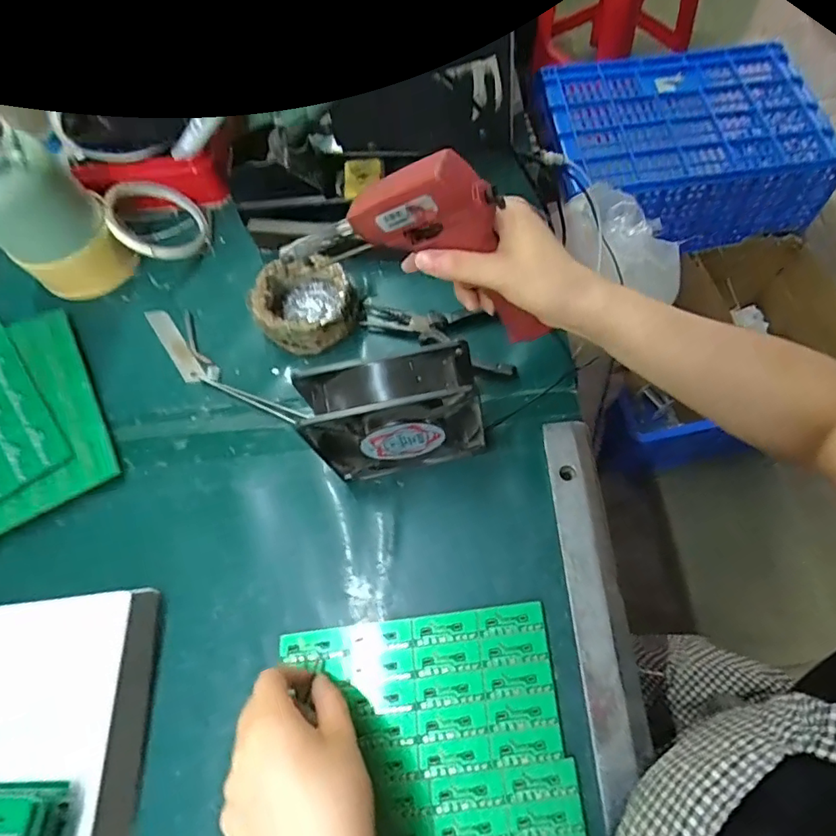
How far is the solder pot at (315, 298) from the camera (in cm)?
48.7
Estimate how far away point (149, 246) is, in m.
0.512
